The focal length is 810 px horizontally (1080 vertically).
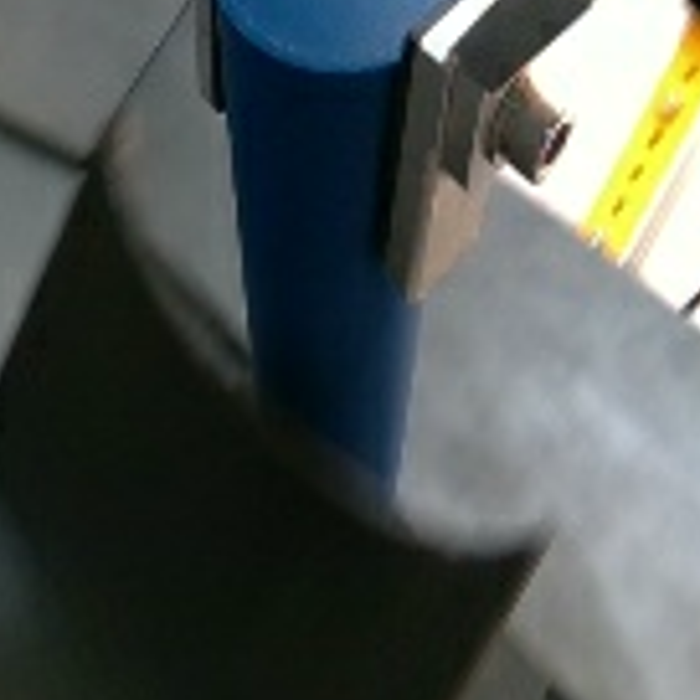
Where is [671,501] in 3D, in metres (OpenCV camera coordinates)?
(0.151, 0.054, 0.396)

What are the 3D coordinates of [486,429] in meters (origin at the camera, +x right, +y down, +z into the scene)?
(0.067, 0.030, 0.409)

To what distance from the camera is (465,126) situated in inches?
4.28

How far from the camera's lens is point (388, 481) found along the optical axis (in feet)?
0.66

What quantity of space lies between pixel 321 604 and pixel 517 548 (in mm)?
36

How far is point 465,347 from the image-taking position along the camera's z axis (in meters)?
0.44

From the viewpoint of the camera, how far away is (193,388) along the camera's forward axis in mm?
163

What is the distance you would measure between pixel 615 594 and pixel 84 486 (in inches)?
10.48

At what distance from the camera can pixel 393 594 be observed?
14.0 centimetres

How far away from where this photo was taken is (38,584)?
0.577ft

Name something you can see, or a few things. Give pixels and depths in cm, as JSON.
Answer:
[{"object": "rod", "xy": [321, 141], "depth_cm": 12.1}]

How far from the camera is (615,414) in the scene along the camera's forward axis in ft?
1.38

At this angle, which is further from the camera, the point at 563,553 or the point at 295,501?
the point at 563,553

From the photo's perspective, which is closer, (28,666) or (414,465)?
(28,666)

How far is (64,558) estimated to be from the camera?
174 mm

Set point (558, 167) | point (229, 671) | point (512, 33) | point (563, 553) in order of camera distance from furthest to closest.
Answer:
point (558, 167) → point (563, 553) → point (229, 671) → point (512, 33)

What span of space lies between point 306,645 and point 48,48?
41.6cm

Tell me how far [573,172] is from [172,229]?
0.30 meters
